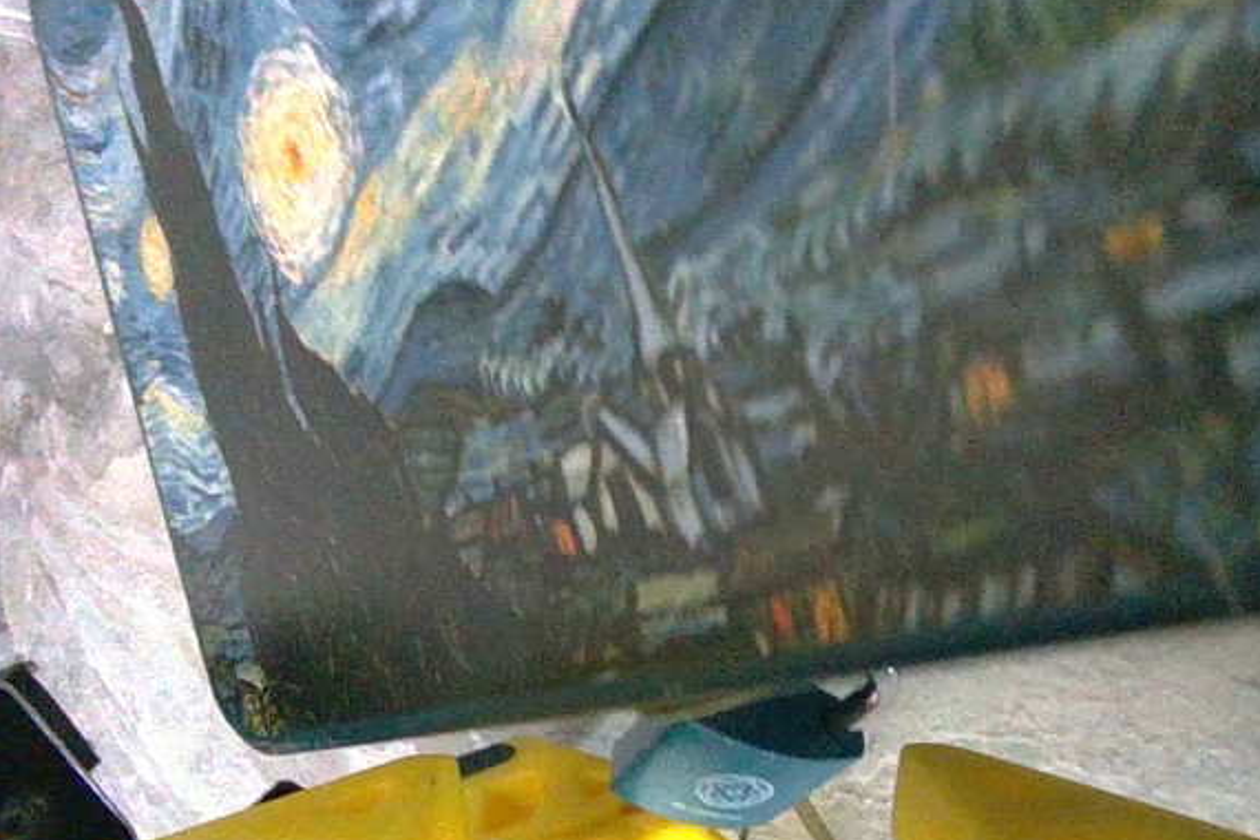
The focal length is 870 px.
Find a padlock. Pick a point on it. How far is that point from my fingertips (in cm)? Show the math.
Where the fingertips would meet: at (680, 794), depth ~ 9.3 cm
Padlock: at (735, 754), depth ~ 10.7 cm
Ahead = object depth - fingertip depth = 10.7 - 9.3 = 1.4 cm
Right of the fingertips ~ 0.7 cm
Down from the fingertips ~ 0.0 cm
Distance = sqrt(ahead**2 + right**2 + down**2) = sqrt(1.4**2 + 0.7**2 + 0.0**2) = 1.6 cm
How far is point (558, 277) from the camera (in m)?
0.069
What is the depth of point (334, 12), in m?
0.078
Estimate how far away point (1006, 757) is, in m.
0.126
